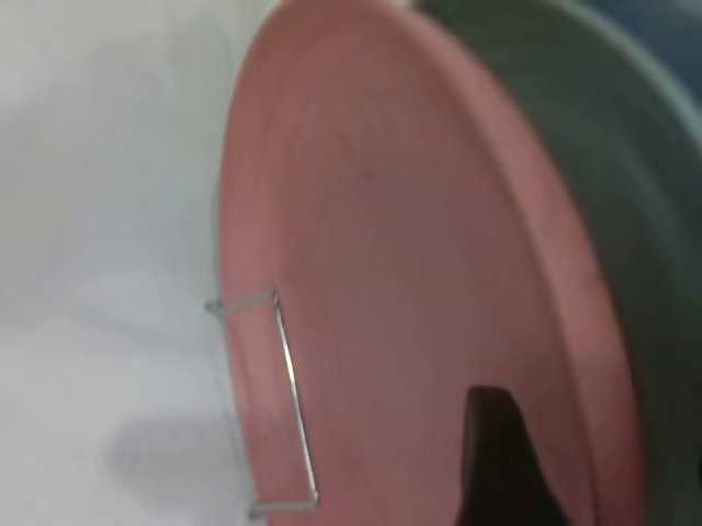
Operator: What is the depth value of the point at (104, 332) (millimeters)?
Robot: About 272 mm.
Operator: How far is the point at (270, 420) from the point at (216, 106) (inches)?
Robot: About 5.7 in.
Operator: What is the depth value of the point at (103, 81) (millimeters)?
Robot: About 295 mm.
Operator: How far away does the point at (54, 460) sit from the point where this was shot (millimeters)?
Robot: About 256 mm.
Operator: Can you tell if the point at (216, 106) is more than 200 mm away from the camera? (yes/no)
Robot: Yes.
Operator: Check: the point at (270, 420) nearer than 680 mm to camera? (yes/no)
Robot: Yes.
